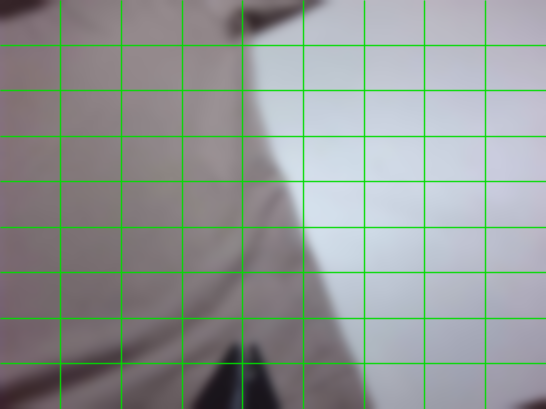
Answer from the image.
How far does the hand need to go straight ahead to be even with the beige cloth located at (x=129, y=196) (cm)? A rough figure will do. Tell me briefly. Roughly 21 cm ahead of the tips.
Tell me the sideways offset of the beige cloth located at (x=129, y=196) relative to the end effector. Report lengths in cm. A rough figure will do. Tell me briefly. Roughly 12 cm left.
